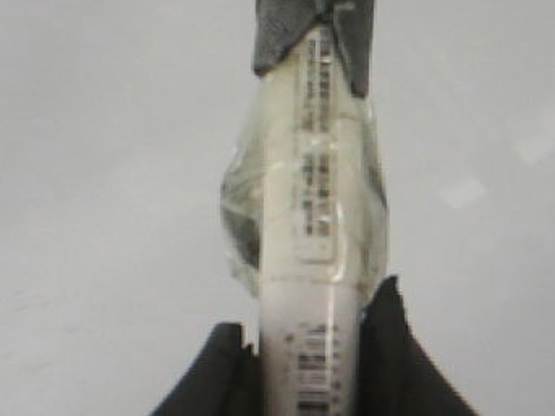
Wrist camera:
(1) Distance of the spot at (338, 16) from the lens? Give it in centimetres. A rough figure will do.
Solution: 12
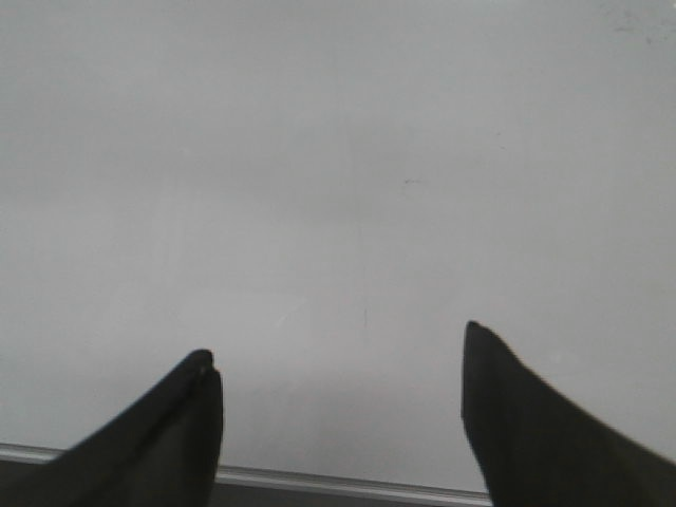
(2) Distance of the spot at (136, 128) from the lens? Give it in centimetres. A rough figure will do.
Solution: 29
